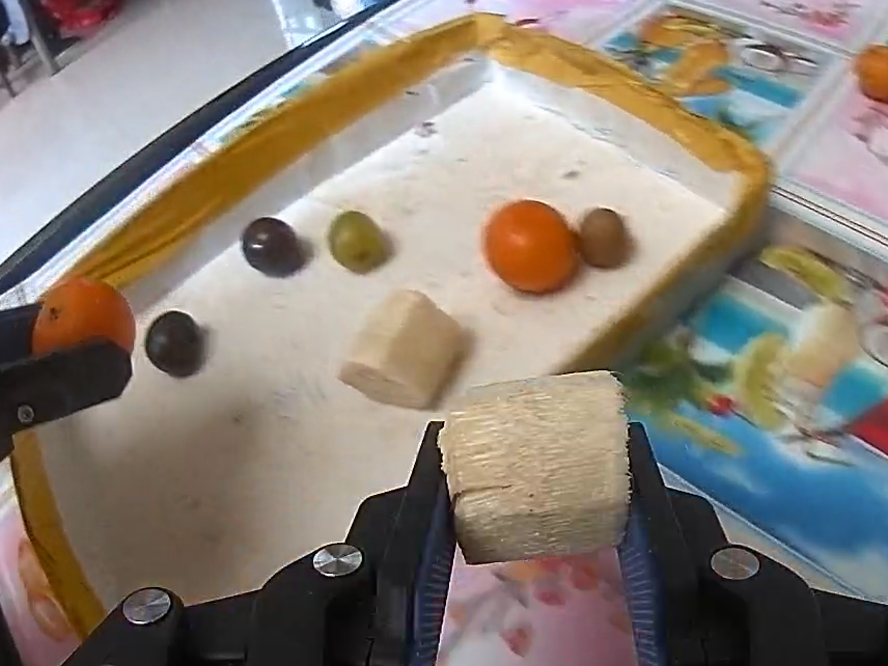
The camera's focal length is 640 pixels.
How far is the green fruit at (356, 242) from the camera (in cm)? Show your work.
Actual span ≈ 2.8 cm
Edge pixels: (333, 219), (380, 266)
Apparent span = √((380 − 333)² + (266 − 219)²) = 66 px
Depth = focal length × actual span / apparent span = 640 × 2.8 / 66 = 27.2 cm
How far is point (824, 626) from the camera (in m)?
0.065
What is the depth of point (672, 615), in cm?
6.8
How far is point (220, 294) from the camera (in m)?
0.269
